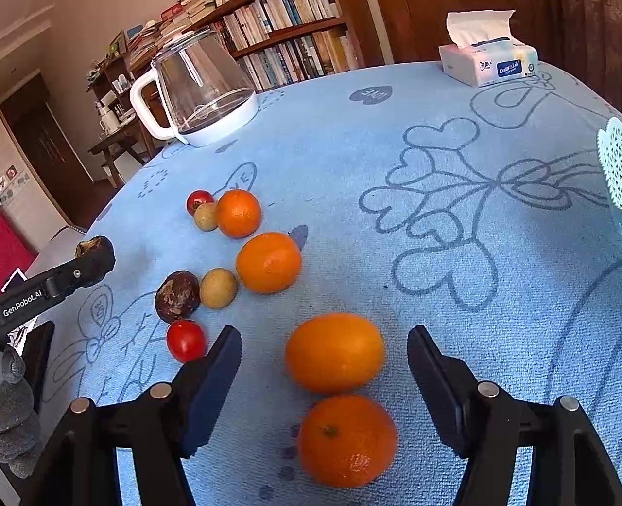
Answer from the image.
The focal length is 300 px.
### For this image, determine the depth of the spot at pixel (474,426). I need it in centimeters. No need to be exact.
Its depth is about 6 centimeters.

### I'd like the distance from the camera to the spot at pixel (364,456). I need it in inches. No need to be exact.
I'd say 3 inches.

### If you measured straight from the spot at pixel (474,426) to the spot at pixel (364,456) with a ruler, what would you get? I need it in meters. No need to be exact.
They're about 0.04 meters apart.

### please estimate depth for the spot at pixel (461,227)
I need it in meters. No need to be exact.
The camera is 0.17 meters from the spot at pixel (461,227).

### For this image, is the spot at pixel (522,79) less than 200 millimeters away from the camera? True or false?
False.

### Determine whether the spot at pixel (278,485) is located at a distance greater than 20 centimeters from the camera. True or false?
False.

